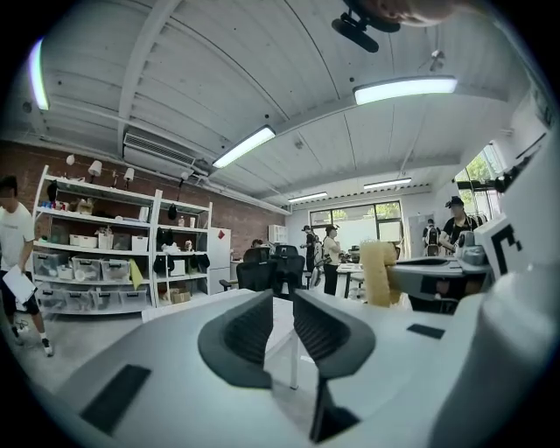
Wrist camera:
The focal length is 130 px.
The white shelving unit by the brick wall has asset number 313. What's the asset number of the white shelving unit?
Asset number 313
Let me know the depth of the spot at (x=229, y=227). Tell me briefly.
The spot at (x=229, y=227) sits 3.44 metres from the camera.
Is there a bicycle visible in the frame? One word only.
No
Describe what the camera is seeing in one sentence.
A fisheye view past dark gripper jaws into a bright room with storage shelves on the left, black chairs, several people and windows at the back.
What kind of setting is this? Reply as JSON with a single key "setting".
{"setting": "indoor workshop or lab"}
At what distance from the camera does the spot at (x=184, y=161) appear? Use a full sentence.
The distance between the lens and the spot at (x=184, y=161) is 1.87 metres.
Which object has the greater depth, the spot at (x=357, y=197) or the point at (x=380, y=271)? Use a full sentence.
Given the spot at (x=357, y=197) and the point at (x=380, y=271), the farther one from the lens is the spot at (x=357, y=197).
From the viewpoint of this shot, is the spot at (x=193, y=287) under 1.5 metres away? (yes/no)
no
